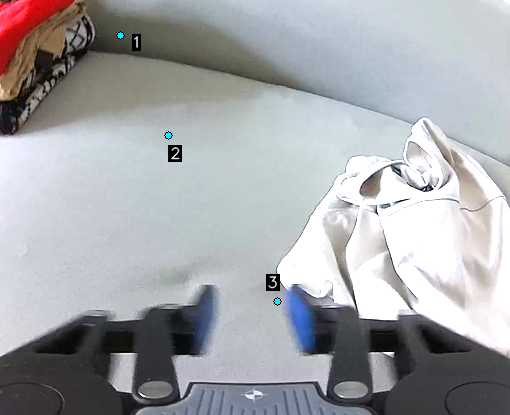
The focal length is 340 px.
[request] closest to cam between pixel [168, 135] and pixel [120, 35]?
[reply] pixel [168, 135]
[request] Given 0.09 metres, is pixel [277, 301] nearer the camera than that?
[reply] Nope
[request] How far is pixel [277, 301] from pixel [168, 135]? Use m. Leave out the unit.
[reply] 0.193
